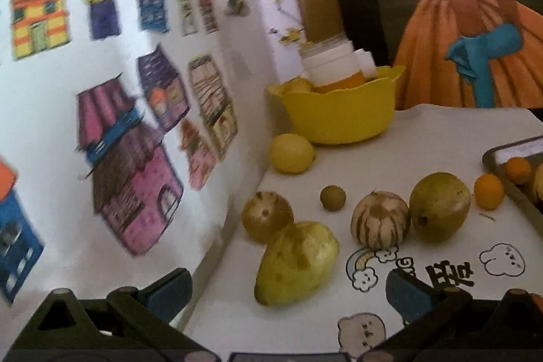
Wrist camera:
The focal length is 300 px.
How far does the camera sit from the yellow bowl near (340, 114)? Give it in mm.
about 405 mm
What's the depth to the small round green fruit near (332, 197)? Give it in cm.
about 31.4 cm
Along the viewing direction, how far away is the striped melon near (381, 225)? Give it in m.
about 0.234 m
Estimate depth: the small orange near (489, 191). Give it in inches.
about 9.7 in
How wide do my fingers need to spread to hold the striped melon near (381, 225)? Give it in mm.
about 49 mm
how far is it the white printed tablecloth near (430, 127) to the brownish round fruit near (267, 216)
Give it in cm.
about 33.5 cm
